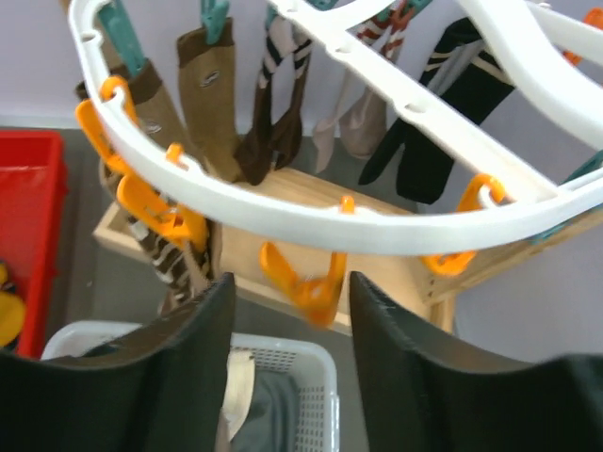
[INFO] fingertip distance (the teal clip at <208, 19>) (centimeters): 30.3
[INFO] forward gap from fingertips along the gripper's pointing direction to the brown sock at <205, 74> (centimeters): 30.1
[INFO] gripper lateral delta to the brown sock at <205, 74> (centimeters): 9.8 to the left
